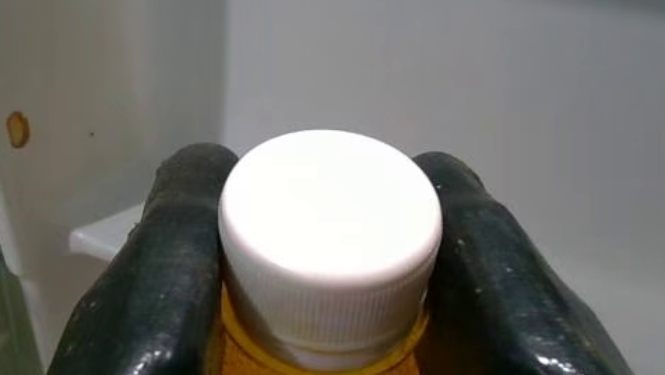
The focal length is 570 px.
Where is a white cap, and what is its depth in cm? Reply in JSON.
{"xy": [331, 221], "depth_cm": 6.8}
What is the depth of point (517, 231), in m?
0.071
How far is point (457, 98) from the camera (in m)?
0.187
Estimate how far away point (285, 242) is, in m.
0.065
